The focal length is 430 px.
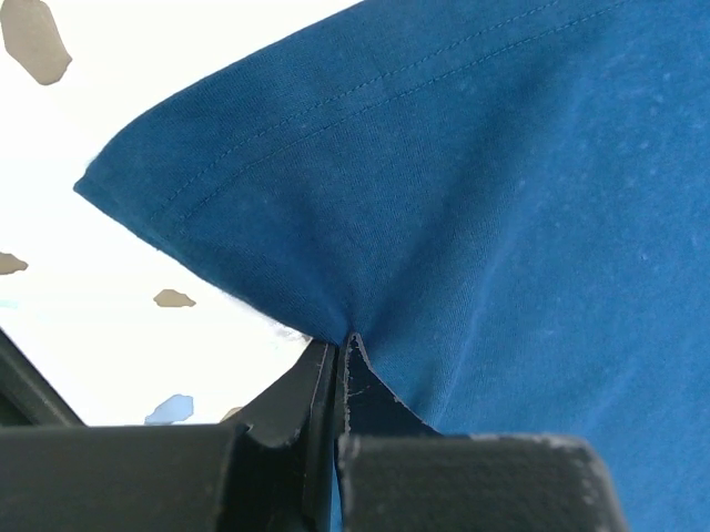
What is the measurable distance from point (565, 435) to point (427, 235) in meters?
0.12

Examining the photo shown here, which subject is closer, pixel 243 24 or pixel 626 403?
pixel 243 24

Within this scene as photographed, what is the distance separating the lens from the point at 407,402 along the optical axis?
0.16 m

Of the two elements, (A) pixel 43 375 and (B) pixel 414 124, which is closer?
(B) pixel 414 124

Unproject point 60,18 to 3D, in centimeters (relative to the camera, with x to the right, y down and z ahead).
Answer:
(-7.2, -6.0, 10.2)

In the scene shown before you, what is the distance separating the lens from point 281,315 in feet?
0.47

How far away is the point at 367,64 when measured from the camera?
11.6 cm

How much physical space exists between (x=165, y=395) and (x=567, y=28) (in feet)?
0.57

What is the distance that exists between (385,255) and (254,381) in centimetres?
6.9

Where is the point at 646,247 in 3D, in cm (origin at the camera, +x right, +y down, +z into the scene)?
(10.3, -0.8, 15.5)

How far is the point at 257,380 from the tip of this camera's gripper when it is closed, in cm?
3.6

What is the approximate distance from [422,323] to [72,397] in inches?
4.93

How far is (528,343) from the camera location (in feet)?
0.54

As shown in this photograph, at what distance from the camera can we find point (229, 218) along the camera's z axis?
0.415 ft

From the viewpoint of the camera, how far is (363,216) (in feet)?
0.44

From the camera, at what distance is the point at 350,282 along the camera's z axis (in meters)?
0.14

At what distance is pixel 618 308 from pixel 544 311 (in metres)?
0.03

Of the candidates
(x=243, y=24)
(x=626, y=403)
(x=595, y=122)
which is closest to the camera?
(x=243, y=24)

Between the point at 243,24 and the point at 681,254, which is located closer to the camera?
the point at 243,24

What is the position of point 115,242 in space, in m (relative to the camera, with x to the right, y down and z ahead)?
(-0.073, -0.008, 0.128)

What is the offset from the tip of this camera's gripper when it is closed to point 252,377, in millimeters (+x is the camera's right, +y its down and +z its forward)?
(-32, 15, 10)

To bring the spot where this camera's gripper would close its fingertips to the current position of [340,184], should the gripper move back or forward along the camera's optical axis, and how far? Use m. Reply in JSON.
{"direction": "back", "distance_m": 0.020}

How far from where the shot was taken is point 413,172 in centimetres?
13.0

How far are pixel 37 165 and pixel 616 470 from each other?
262mm

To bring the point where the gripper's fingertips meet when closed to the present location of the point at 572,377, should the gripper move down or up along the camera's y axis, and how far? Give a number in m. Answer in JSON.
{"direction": "down", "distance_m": 0.020}

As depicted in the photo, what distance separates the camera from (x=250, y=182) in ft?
0.41

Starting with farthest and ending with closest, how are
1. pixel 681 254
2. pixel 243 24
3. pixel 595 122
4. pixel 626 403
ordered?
pixel 626 403 > pixel 681 254 > pixel 595 122 > pixel 243 24
